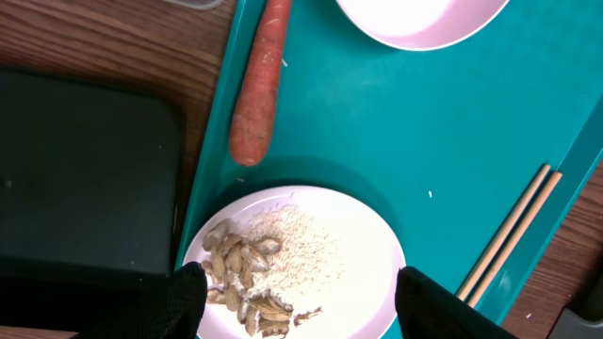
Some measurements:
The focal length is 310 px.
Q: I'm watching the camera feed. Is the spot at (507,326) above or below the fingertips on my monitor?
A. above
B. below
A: B. below
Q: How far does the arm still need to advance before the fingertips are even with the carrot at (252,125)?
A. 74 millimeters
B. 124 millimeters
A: B. 124 millimeters
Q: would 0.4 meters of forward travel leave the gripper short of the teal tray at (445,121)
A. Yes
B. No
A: B. No
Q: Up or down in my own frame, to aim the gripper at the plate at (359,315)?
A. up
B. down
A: B. down
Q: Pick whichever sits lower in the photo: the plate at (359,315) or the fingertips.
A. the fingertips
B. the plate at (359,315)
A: B. the plate at (359,315)
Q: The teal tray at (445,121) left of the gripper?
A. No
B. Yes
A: A. No
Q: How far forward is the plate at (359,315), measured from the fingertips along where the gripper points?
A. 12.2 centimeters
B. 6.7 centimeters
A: A. 12.2 centimeters
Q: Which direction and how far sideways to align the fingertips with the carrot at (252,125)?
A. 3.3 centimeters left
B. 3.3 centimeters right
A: A. 3.3 centimeters left
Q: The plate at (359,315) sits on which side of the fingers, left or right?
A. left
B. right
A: B. right
